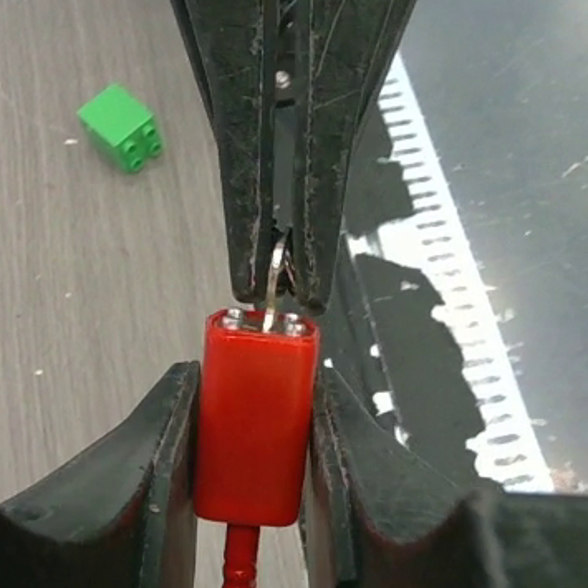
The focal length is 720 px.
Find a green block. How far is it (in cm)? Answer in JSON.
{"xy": [116, 118], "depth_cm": 43.9}
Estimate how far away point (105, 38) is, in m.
0.508
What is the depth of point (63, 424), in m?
0.397
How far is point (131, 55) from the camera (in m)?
0.500
